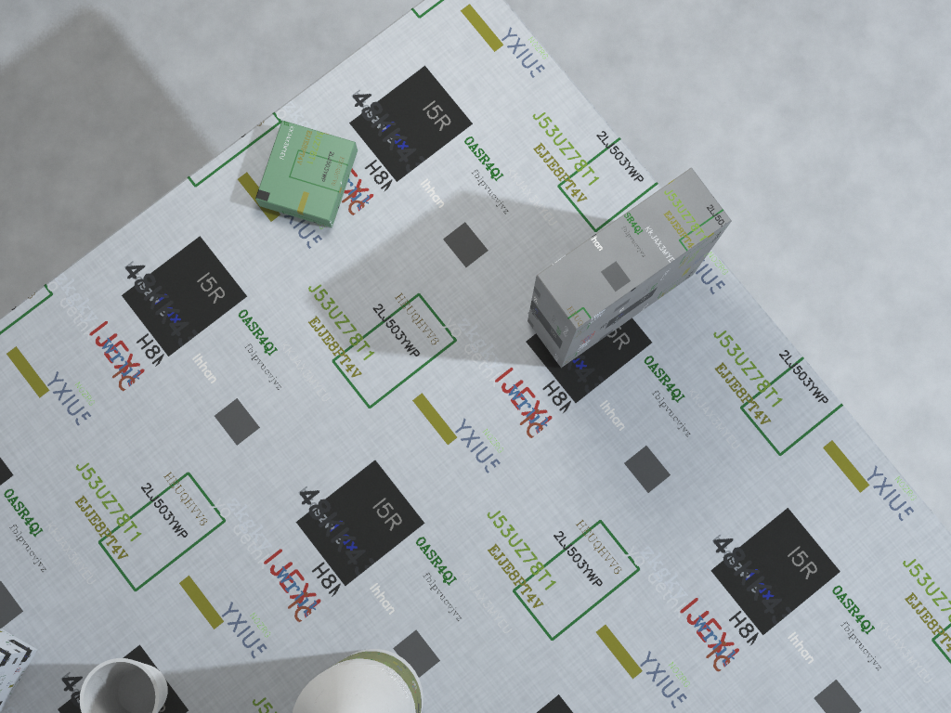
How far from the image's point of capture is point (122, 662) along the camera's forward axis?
122.5cm

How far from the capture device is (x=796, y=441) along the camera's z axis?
4.352ft

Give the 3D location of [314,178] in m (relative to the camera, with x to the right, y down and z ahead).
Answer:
(-0.147, -0.162, 1.334)

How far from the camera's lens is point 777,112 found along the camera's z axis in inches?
79.80

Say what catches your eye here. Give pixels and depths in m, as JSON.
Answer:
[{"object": "box", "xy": [625, 266], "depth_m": 1.137}]

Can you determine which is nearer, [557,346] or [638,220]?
[638,220]

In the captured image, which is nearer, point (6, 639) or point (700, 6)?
point (6, 639)

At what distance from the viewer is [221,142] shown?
202.2cm

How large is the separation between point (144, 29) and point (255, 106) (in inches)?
7.64

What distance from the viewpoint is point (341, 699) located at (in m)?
1.027

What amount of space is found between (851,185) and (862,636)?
87.7cm

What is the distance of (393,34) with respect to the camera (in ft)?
4.542

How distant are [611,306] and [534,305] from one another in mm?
117

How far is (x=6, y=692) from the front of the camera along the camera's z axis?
50.23 inches

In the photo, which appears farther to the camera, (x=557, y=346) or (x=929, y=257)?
(x=929, y=257)

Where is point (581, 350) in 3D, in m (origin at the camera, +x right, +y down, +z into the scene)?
(0.095, -0.005, 1.313)

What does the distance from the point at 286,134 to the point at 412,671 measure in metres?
0.497

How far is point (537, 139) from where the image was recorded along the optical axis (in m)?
1.369
